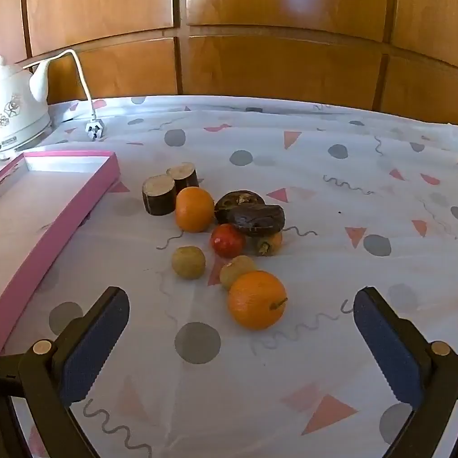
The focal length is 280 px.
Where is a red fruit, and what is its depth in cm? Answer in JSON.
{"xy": [227, 240], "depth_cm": 21.9}
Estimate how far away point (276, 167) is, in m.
0.344
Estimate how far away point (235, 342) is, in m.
0.167
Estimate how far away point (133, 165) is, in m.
0.339
